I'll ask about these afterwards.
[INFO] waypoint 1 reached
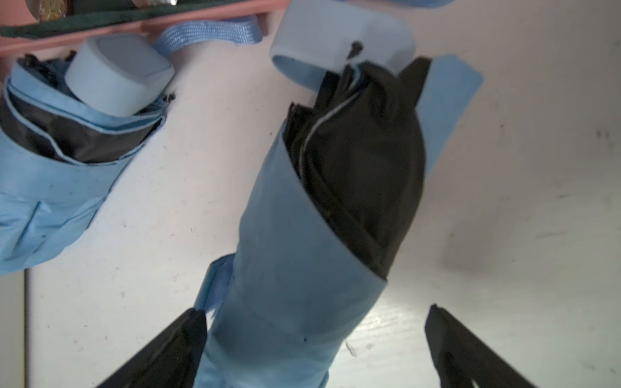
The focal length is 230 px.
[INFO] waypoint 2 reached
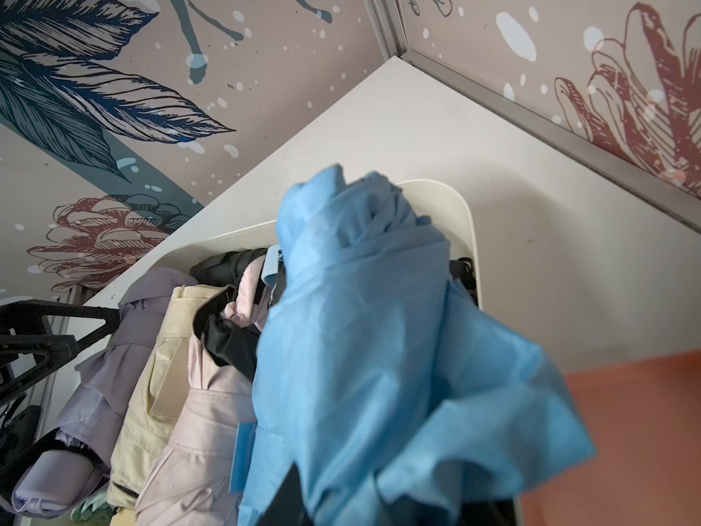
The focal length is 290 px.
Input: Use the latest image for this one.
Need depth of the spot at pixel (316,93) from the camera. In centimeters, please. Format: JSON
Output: {"value_cm": 55.1}
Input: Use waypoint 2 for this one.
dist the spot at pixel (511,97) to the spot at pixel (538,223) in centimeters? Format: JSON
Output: {"value_cm": 19.9}
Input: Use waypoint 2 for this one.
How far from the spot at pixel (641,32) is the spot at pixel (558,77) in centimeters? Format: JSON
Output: {"value_cm": 8.1}
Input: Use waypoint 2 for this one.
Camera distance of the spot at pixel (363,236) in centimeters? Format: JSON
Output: {"value_cm": 7.3}
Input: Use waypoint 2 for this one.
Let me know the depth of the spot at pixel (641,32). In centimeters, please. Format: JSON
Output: {"value_cm": 20.5}
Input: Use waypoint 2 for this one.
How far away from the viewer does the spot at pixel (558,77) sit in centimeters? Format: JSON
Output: {"value_cm": 28.5}
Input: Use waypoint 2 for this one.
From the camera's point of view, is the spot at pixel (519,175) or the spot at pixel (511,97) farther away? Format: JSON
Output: {"value": "spot at pixel (511,97)"}
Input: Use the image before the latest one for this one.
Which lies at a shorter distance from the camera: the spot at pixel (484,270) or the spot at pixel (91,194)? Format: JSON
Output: {"value": "spot at pixel (484,270)"}
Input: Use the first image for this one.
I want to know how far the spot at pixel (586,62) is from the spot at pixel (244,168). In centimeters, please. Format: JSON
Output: {"value_cm": 16.5}
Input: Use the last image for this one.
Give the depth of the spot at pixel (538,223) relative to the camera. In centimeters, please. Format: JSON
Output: {"value_cm": 24.8}
